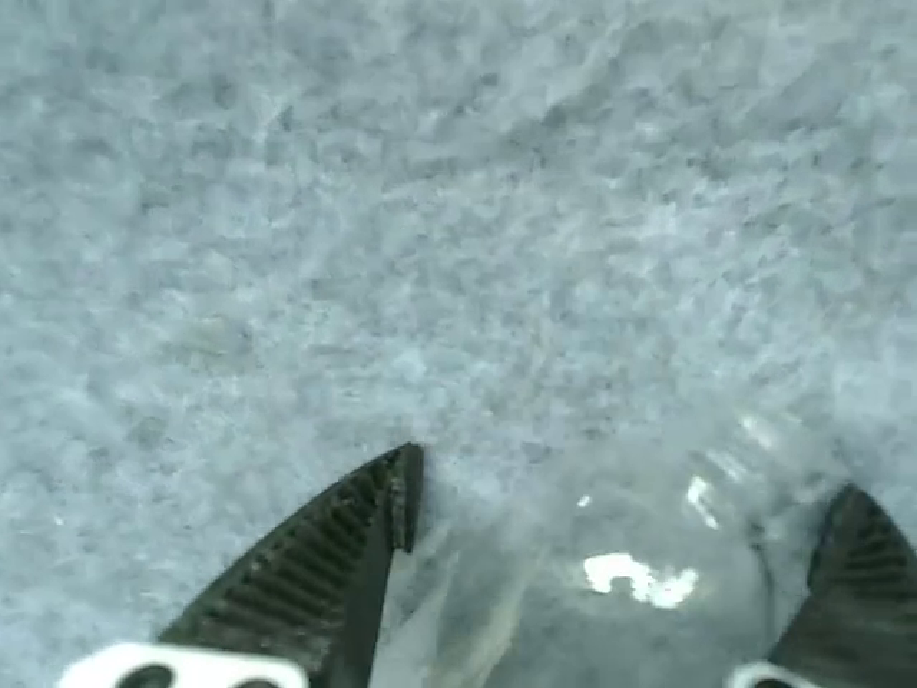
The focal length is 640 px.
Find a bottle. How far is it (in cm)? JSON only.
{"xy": [631, 588], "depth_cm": 11.3}
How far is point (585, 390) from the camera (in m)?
0.10
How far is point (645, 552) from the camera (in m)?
0.11
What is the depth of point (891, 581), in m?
0.09
